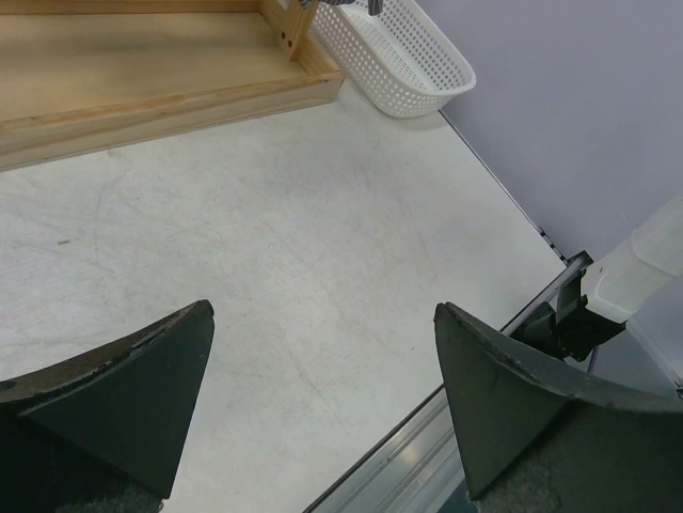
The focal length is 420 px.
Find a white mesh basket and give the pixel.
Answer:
(406, 53)

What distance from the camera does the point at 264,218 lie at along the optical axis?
0.535 m

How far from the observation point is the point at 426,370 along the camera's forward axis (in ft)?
1.740

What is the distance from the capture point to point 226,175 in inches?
21.35

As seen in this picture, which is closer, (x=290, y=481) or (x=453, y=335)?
(x=453, y=335)

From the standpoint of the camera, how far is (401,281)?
584mm

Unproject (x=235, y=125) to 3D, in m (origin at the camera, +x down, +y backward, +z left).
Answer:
(-0.191, -0.591, 0.147)

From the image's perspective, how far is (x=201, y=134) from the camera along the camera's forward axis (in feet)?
1.828

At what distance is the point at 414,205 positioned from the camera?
675 mm

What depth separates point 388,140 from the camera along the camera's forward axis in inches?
28.81

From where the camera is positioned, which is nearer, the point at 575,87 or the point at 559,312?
the point at 559,312

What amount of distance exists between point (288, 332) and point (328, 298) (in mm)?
72

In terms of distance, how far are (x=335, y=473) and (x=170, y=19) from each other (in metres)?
0.670

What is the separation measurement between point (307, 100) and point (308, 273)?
1.001 feet

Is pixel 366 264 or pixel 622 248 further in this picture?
pixel 366 264

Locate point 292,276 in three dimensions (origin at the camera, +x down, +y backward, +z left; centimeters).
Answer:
(1.8, -51.2, 5.6)

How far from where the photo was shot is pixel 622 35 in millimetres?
655

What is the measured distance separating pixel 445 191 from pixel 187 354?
662mm
